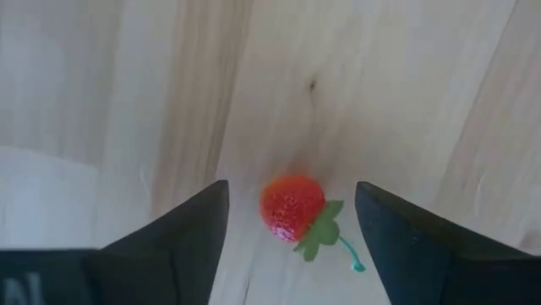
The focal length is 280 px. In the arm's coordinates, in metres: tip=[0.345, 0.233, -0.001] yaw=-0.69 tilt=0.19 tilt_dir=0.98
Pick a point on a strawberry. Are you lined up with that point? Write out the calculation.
Strawberry: at (292, 206)
Where the gripper would land: (297, 199)
Offset right in the picture ≈ -0.003 m
Offset up in the picture ≈ -0.001 m
Picture right, in the arm's axes = (cos(yaw), sin(yaw)) = (cos(-0.69), sin(-0.69)) = (0.771, -0.637)
Picture up, in the arm's axes = (-sin(yaw), cos(yaw)) = (0.637, 0.771)
Move = offset right * picture right + offset up * picture up = -0.003 * (0.771, -0.637) + (-0.001) * (0.637, 0.771) = (-0.003, 0.001) m
New position = tip + move = (0.345, 0.233) + (-0.003, 0.001) = (0.342, 0.234) m
Distance to move = sqrt((-0.003)^2 + 0.001^2) = 0.003 m
Lined up (within 0.02 m)? 0.003 < 0.02, so yes
